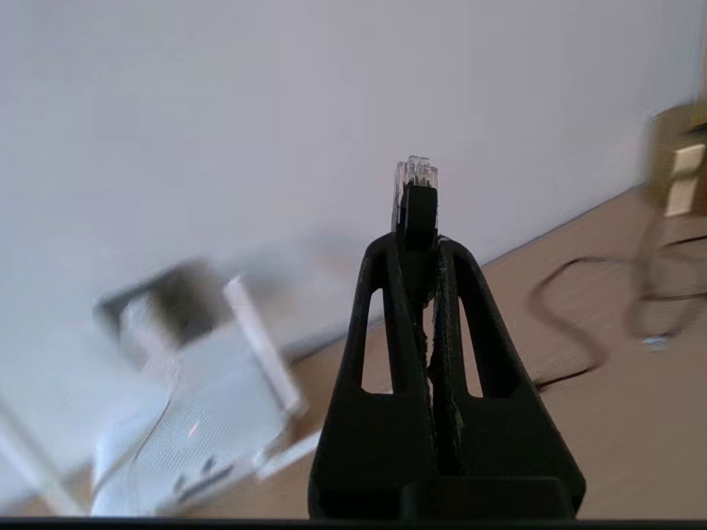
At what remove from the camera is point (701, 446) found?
1.341 feet

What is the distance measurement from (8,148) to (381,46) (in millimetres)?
329

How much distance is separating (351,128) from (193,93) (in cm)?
15.2

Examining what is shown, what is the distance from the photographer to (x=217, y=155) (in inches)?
17.67

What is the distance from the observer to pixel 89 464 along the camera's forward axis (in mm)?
534

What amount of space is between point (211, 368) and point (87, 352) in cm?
12.5

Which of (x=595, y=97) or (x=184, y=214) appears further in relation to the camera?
(x=595, y=97)

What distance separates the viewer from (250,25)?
1.356ft

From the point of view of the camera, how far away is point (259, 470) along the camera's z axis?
48.9 centimetres

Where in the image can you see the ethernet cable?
(417, 192)

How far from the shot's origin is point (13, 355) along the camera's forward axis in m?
0.456

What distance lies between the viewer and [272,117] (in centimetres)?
45.3

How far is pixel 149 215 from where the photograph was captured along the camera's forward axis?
0.448 m

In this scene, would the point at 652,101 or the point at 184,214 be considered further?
the point at 652,101

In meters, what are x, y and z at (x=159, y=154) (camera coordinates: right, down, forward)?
(-0.170, -0.098, 0.430)

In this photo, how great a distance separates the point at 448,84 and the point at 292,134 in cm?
17.9

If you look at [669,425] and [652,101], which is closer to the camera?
[669,425]

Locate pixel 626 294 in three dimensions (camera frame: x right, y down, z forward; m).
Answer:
(0.331, 0.036, 0.562)
